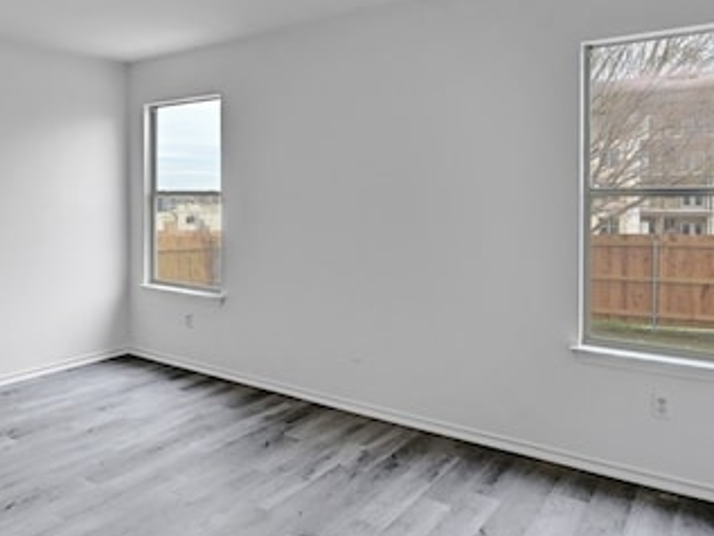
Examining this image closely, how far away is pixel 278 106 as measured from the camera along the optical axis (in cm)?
436

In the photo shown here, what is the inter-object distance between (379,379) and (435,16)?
2.27 metres

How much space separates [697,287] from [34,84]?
14.4 feet

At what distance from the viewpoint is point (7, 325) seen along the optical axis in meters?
4.28

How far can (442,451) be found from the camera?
3.76m

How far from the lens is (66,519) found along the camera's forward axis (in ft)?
8.73

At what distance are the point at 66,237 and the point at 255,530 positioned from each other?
3040mm

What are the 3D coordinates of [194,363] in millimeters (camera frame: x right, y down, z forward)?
(-1342, 772, 4990)

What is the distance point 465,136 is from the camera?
3.74 m

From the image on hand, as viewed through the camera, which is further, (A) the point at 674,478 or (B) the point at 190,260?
(B) the point at 190,260

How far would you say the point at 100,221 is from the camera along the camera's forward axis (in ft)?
16.3

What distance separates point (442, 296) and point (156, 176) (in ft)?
8.98

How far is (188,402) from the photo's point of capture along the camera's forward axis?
13.9 feet

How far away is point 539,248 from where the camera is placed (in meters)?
3.62

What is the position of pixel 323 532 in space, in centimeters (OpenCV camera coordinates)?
(-18, 110, 279)

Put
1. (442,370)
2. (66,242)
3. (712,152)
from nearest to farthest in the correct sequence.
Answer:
(712,152) < (442,370) < (66,242)

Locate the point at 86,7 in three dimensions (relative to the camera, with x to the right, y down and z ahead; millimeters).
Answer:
(-1691, -1632, 3499)

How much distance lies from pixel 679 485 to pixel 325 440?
171 cm

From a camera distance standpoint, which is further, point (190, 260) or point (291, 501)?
point (190, 260)

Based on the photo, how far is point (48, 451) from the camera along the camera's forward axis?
10.8 feet

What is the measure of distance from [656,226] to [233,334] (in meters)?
2.85

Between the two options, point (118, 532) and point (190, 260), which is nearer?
point (118, 532)

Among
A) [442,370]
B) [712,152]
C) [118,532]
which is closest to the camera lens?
[118,532]
